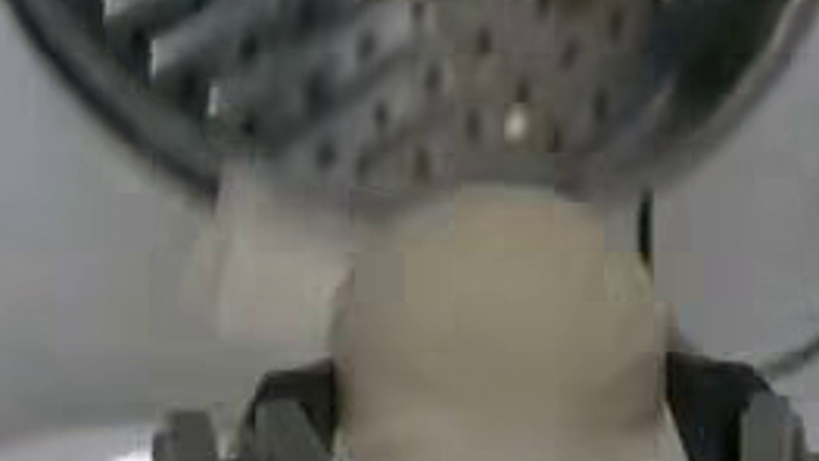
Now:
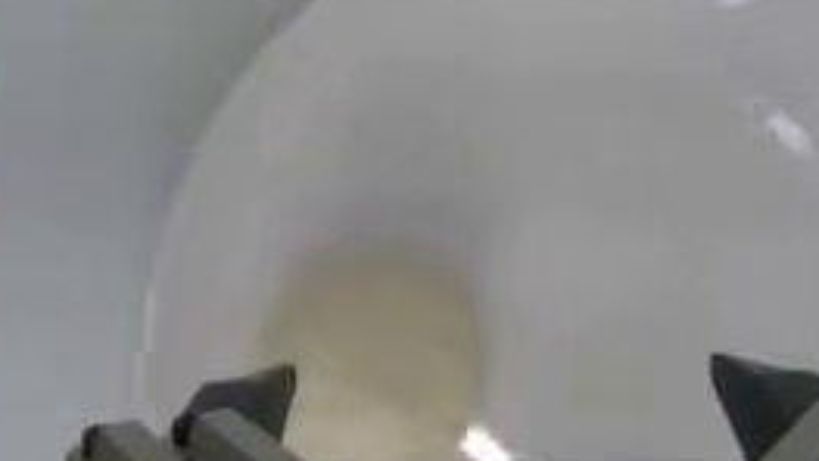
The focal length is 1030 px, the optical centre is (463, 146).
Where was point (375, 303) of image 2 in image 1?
out of view
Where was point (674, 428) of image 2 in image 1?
out of view
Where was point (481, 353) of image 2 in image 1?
out of view
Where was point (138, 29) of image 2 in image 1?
out of view
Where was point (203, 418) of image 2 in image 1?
on the gripper
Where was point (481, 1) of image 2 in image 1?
out of view
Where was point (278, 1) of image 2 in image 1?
out of view
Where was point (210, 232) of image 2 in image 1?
out of view
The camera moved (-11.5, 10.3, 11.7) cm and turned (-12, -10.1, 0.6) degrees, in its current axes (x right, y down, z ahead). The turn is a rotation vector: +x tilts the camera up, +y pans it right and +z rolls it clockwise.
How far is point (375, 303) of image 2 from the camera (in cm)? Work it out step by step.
Match in image 1: out of view, so can't triangulate
Depth ≈ 37.4 cm
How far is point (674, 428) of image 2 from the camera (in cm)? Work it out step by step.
Match in image 1: out of view, so can't triangulate
Depth ≈ 39.5 cm
